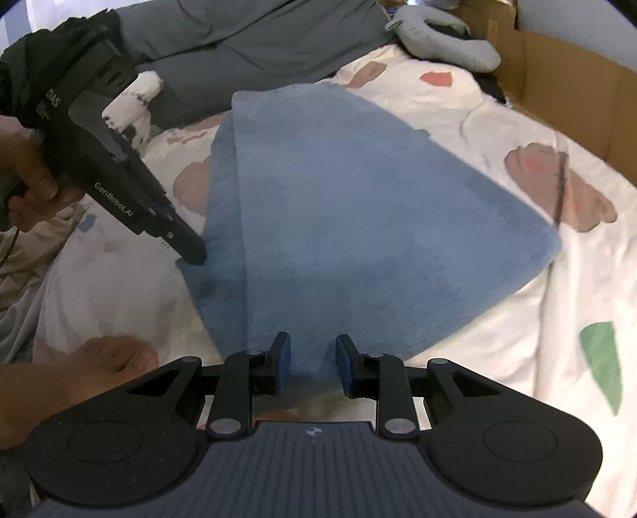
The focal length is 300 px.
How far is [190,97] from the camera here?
1.973 ft

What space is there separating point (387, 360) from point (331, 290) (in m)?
0.110

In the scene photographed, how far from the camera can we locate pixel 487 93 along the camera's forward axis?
1.696 feet

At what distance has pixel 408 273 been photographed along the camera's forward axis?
20.4 cm

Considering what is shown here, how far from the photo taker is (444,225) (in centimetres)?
23.5

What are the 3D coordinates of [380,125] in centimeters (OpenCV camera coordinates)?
(8.6, -20.0, 36.5)

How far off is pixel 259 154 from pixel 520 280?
0.313 meters

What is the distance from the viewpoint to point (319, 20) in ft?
1.810

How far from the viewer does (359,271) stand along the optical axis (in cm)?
21.0

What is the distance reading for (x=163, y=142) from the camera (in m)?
0.538

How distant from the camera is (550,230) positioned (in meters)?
0.203

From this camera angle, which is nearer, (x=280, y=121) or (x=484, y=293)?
(x=484, y=293)

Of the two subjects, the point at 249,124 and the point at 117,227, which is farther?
the point at 249,124

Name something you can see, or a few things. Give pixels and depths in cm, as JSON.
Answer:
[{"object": "grey neck pillow", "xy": [446, 48], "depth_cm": 49.6}]

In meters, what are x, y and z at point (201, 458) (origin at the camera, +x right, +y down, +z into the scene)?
(-0.023, 0.036, 0.046)

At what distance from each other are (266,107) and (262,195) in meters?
0.222

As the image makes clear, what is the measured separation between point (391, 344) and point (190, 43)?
80.3cm

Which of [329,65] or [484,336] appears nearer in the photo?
[484,336]
